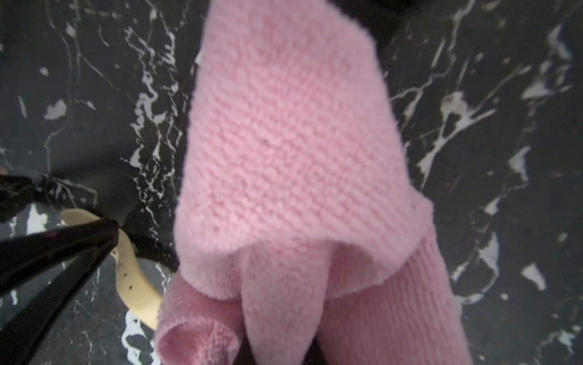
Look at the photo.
depth from camera for the point at (80, 94)
Measure in cm. Leave out the unit. 10.0
Say the depth of the point at (147, 29). Measure in cm. Leave out the unit. 9.1
how far is it the point at (496, 307) to the point at (147, 29)
Measure in cm. Leave out the unit. 19.6
